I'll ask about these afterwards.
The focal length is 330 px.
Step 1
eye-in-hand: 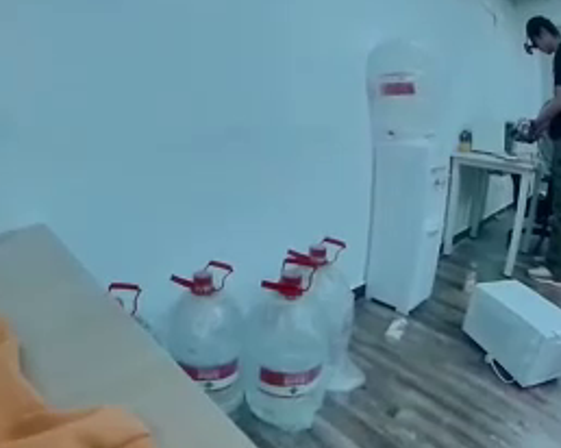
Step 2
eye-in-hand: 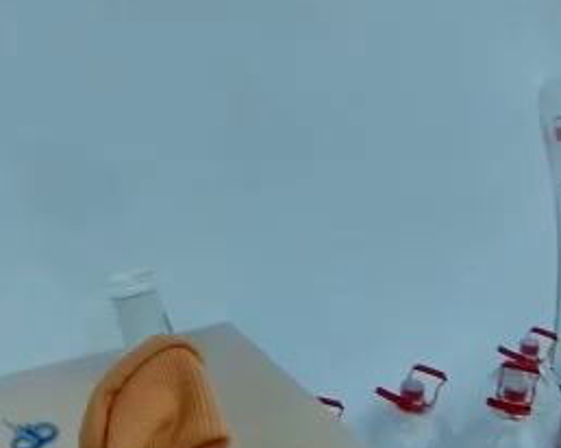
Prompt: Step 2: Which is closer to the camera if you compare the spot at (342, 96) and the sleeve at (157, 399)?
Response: Pretty sure it's the sleeve at (157, 399).

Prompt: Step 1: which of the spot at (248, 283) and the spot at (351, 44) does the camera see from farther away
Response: The spot at (351, 44) is further away.

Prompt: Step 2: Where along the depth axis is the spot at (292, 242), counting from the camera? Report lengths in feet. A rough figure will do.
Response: About 3 feet from the camera.

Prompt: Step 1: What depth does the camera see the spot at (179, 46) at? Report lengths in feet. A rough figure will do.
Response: It's roughly 3 feet from the lens.

